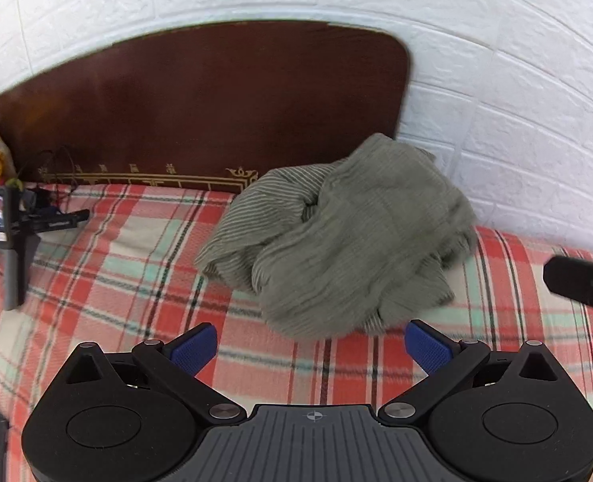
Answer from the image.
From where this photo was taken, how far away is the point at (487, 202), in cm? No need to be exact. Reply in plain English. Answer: Maybe 38 centimetres.
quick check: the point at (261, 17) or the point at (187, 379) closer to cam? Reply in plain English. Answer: It's the point at (187, 379).
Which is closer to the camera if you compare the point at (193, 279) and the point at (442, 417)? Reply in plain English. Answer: Should be the point at (442, 417).
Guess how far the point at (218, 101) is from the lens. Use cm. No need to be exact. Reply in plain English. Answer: It's 32 centimetres away.
